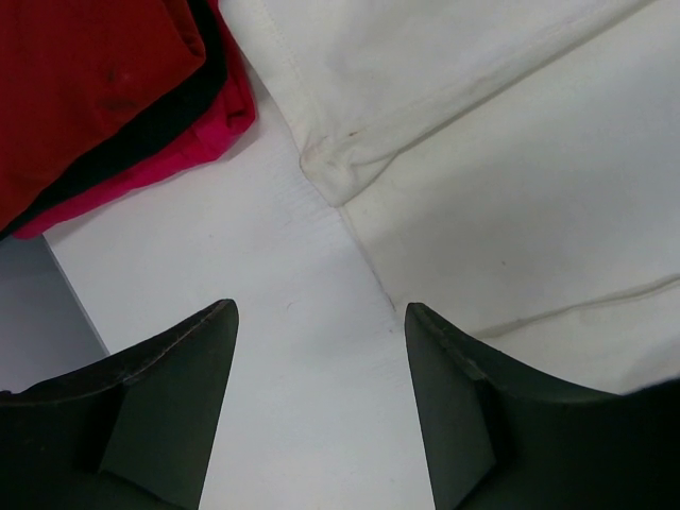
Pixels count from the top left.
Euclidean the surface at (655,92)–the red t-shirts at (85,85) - 23.6 centimeters.
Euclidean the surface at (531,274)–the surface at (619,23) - 11.2 centimeters.
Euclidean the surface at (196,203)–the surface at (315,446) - 18.1 centimeters.
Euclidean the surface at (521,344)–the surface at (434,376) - 12.6 centimeters.
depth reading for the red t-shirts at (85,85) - 17.1 centimeters.
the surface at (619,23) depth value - 16.8 centimeters.
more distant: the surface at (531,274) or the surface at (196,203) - The surface at (196,203).
